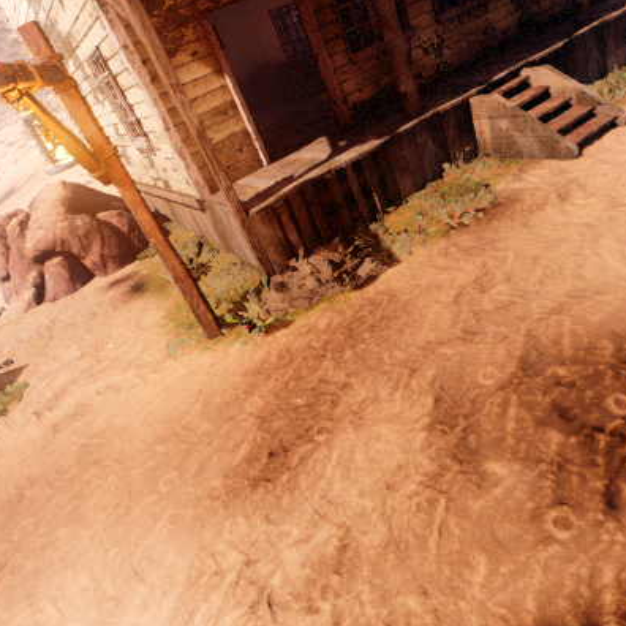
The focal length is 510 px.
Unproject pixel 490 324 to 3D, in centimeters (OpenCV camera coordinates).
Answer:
(160, 11, 438)

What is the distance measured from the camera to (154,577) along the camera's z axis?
351 cm

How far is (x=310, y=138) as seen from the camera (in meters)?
9.35

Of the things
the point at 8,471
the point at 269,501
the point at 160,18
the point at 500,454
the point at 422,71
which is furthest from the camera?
the point at 422,71

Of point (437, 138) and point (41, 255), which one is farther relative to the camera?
point (41, 255)

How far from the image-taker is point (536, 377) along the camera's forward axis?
11.9 feet

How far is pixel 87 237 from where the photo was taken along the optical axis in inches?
413

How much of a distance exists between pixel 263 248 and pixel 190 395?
236cm

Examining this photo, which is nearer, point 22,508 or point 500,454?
point 500,454

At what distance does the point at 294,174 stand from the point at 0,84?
4.14 meters

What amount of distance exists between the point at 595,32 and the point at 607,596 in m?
9.70

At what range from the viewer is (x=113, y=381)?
21.2ft

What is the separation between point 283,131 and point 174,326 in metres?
5.72

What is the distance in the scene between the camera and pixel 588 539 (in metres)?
2.47

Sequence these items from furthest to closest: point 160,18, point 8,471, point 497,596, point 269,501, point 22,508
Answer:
point 160,18 > point 8,471 > point 22,508 > point 269,501 > point 497,596

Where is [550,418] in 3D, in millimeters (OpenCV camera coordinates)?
(1632, 722, 3252)

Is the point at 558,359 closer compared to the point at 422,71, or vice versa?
the point at 558,359

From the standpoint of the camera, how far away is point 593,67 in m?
8.91

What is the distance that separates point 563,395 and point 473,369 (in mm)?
769

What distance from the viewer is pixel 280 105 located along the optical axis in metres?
15.5

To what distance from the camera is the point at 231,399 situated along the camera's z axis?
507 centimetres

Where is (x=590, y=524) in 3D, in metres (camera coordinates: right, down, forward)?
(1.52, 1.16, 2.54)

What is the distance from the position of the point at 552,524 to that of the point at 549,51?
324 inches
